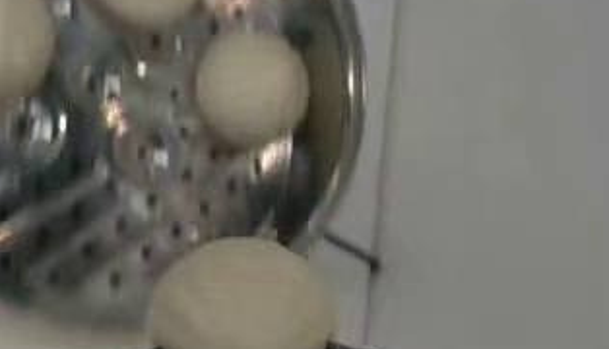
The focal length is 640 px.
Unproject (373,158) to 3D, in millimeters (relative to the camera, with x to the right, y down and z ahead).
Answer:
(68, -16, 673)

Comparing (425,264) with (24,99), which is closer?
(24,99)

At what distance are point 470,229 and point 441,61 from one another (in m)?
0.19

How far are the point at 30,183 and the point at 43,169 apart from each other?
1.1 cm

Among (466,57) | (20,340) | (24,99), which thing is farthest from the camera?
(466,57)

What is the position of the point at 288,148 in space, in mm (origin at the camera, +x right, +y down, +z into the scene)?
(-12, -17, 420)

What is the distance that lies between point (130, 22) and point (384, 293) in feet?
1.19

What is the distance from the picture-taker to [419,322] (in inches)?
22.62

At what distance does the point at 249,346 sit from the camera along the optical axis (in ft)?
0.70

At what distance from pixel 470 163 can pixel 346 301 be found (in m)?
0.17

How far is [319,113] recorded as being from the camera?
1.350ft

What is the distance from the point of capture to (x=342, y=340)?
0.60 meters

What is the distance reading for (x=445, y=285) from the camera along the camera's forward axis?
1.834ft

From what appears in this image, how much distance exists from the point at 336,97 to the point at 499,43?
26.0 centimetres

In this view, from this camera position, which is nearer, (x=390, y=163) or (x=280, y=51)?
(x=280, y=51)

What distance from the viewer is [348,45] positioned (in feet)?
1.32

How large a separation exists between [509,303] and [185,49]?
30.4 cm

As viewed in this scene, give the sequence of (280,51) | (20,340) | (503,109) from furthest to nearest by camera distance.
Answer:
(503,109) > (280,51) > (20,340)

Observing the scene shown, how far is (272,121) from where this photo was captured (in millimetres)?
400

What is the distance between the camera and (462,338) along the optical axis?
52.5 cm

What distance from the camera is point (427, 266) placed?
0.59 metres

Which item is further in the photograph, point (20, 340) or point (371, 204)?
point (371, 204)

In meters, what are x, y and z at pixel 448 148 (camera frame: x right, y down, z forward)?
(0.131, -0.023, 0.615)
